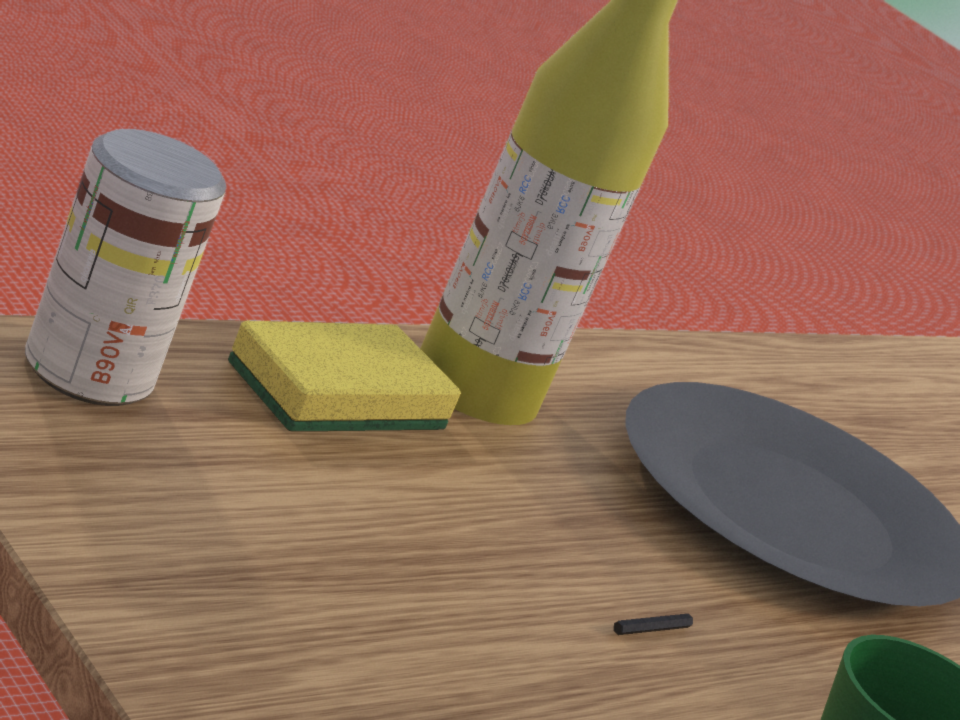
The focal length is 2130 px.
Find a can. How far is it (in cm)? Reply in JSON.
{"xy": [124, 266], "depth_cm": 99.5}
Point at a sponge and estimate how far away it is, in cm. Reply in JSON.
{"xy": [342, 376], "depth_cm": 110.1}
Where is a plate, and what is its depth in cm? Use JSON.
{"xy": [798, 492], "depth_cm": 124.3}
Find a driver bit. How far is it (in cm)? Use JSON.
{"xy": [653, 624], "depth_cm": 104.1}
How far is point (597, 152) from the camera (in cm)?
110.9
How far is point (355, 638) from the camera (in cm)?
94.1
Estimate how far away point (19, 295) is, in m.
2.804
